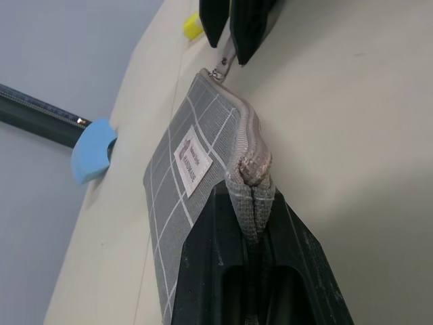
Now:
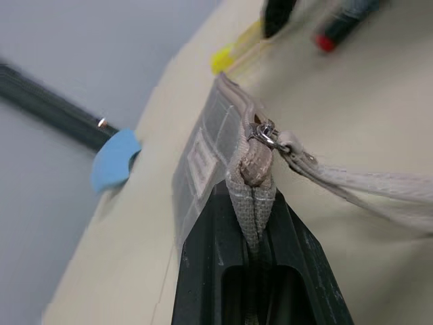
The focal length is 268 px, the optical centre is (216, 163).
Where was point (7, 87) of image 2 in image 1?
out of view
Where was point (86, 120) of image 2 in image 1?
[57, 116]
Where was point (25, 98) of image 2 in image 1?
out of view
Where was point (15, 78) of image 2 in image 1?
out of view
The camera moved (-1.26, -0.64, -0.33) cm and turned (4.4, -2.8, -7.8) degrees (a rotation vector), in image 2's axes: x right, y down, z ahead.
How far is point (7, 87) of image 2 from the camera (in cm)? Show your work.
Same point in image 1: out of view, so can't triangulate
Depth ≈ 67.2 cm
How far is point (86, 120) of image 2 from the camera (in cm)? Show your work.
Same point in image 1: (57, 116)
Lens distortion: small
Corrected for the turn = (57, 116) rotated by (-4.4, 2.8, 7.8) degrees = (82, 119)
Shift in x = 82 - 86 = -4 px, too small to triangulate
Depth ≈ 76.0 cm
